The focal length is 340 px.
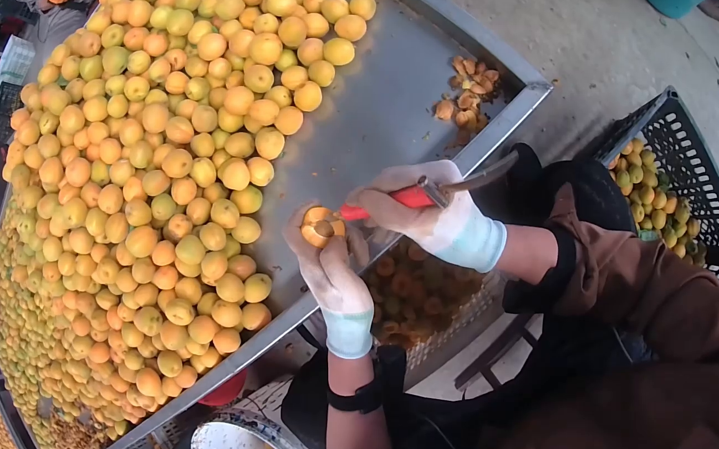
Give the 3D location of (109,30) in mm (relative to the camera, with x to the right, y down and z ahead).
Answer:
(-401, -319, 375)

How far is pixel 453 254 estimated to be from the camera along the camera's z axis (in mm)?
283

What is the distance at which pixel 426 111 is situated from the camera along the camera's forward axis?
1.435 feet

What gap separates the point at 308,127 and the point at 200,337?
35.4 centimetres

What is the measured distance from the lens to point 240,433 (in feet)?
2.49

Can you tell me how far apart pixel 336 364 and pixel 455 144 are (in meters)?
0.31

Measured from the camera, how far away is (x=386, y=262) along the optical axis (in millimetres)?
759

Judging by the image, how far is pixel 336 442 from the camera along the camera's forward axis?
1.106 ft

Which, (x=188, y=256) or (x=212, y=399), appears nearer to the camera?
(x=188, y=256)

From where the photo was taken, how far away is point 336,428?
339mm

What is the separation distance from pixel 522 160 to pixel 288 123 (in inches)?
22.88

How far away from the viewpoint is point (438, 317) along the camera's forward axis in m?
0.69

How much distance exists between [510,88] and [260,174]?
14.66 inches

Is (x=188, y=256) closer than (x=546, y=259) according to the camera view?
No

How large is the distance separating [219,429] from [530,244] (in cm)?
82.5

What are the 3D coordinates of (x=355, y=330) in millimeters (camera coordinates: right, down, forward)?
(-3, 104, 322)

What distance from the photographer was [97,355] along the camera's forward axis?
1.599ft

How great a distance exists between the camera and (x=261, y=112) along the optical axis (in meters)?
0.44

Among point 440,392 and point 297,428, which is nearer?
point 297,428

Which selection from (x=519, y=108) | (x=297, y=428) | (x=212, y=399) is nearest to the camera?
(x=519, y=108)

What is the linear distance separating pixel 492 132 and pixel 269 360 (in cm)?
83.4

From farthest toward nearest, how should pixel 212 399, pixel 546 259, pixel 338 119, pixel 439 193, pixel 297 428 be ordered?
pixel 212 399 → pixel 338 119 → pixel 297 428 → pixel 546 259 → pixel 439 193

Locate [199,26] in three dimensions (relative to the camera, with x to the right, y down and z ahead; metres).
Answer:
(-0.252, -0.322, 0.439)
